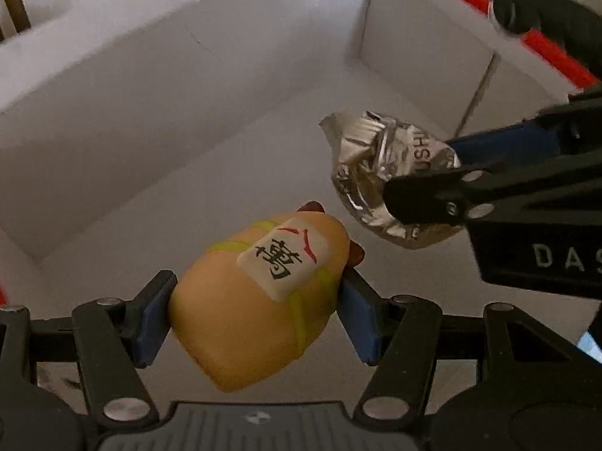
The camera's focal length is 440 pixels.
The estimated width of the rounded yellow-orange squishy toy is 0.037 m.
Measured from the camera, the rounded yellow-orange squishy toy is 0.107 m away.
